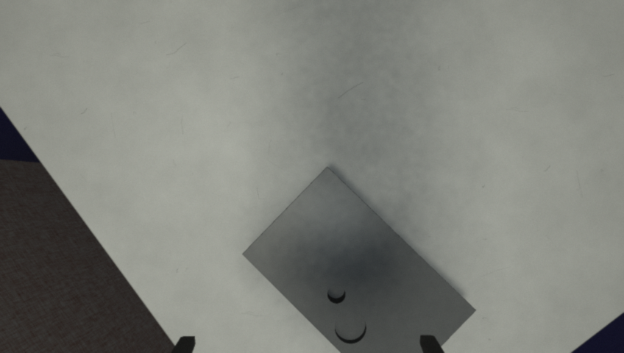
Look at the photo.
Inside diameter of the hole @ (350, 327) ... 2.7 cm
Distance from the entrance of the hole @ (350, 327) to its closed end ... 0.8 cm
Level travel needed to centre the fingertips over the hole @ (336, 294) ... 3.8 cm
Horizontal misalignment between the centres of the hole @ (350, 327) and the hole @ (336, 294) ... 3.0 cm
